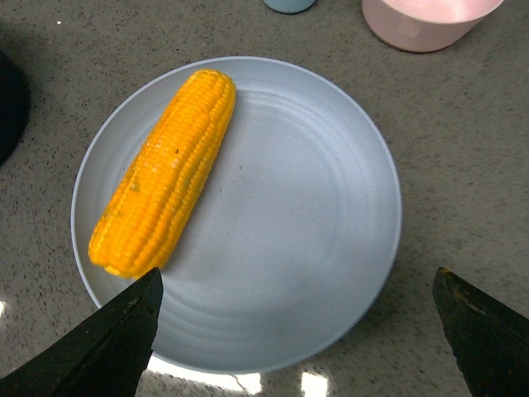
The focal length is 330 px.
With pixel x growing to the right, is the gripper's x-coordinate larger or smaller than the corn's in the camera image? Answer: larger
Someone facing the camera is told to glance toward the corn. With 12 o'clock straight ahead, should they glance nearer 9 o'clock or 3 o'clock? Answer: 3 o'clock
